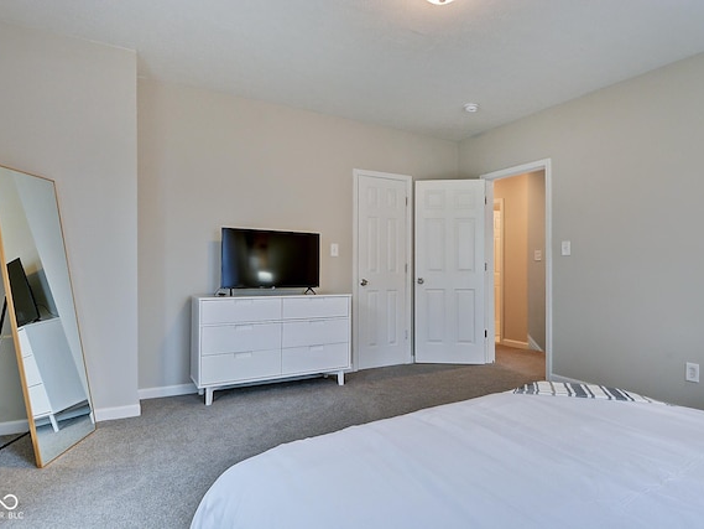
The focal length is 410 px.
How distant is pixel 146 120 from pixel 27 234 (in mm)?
1335

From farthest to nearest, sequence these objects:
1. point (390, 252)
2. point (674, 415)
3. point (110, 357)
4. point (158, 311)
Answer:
point (390, 252), point (158, 311), point (110, 357), point (674, 415)

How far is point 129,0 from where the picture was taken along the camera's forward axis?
2.35 m

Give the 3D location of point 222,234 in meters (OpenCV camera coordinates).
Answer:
(-1.06, -0.24, 3.39)

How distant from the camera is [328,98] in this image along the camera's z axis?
12.0 feet

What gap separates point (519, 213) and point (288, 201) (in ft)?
11.1

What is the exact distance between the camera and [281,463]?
0.97m

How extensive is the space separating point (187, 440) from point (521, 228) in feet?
15.8

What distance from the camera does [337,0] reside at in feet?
7.51

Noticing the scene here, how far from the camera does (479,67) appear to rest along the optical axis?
302 centimetres

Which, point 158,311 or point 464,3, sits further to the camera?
point 158,311

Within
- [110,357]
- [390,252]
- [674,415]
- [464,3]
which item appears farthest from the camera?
[390,252]

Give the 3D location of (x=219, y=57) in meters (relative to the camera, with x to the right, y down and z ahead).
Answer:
(-0.94, -1.48, 2.96)

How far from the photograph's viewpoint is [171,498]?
182 cm

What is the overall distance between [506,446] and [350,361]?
113 inches

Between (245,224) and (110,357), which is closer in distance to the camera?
(110,357)

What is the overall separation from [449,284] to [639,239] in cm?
185

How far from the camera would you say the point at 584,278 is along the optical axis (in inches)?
136

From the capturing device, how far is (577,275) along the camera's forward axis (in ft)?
11.6

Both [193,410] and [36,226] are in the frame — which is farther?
[193,410]

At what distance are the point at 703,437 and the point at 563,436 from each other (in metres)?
0.38

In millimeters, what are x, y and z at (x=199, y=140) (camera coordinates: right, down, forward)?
(-1278, -1042, 3482)

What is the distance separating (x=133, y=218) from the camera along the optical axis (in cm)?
288
